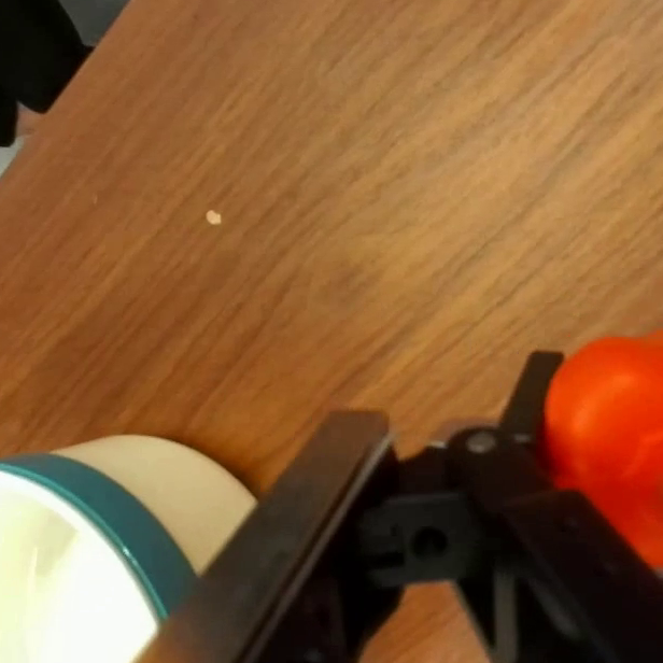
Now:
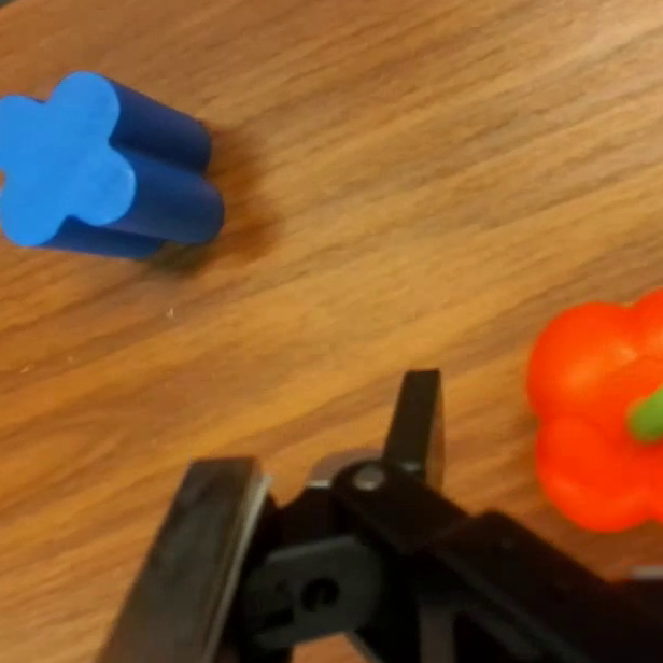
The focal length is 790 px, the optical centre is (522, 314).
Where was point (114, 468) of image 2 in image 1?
out of view
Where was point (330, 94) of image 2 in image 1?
out of view
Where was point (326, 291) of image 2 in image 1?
out of view
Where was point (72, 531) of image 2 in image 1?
[643, 176]
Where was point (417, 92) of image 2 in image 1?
out of view
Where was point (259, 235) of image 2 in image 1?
out of view
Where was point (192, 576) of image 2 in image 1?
on the gripper
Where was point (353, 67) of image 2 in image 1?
out of view
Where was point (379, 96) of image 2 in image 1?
out of view
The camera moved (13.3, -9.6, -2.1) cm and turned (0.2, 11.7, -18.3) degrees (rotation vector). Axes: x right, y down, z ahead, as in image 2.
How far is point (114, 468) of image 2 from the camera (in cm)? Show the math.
Same point in image 1: out of view, so can't triangulate
Estimated depth ≈ 23.3 cm
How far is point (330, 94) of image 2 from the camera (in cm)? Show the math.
Same point in image 1: out of view, so can't triangulate
Estimated depth ≈ 22.4 cm
